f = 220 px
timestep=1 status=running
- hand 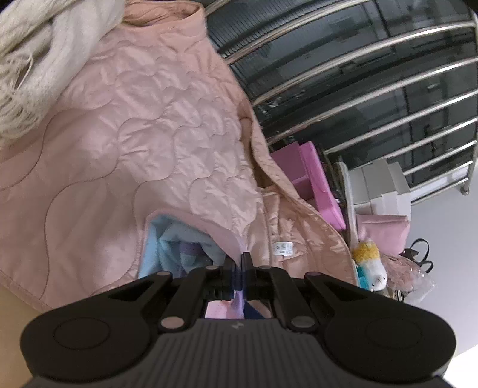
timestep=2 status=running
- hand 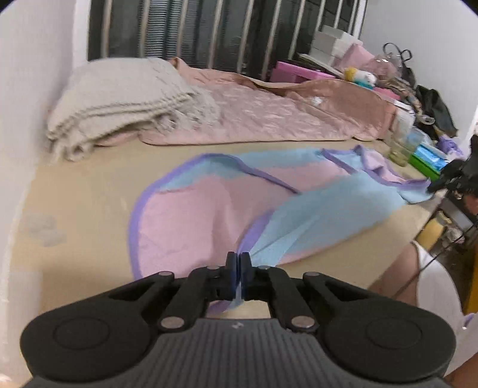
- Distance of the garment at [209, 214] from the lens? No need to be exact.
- 25 centimetres
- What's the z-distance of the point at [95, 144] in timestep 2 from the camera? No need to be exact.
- 32 centimetres
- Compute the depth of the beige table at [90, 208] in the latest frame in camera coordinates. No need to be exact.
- 23 centimetres
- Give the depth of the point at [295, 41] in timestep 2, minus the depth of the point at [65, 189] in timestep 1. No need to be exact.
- 68 centimetres
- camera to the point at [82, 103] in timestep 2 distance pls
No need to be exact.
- 29 centimetres
